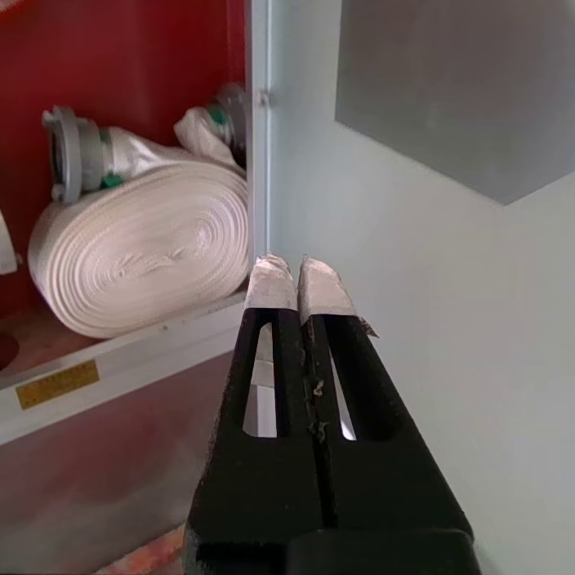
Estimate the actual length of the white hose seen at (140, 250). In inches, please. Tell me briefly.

The span of the white hose seen at (140, 250) along its longest direction is 10.4 inches.

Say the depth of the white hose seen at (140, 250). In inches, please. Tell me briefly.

The estimated depth of the white hose seen at (140, 250) from the camera is 25.1 inches.

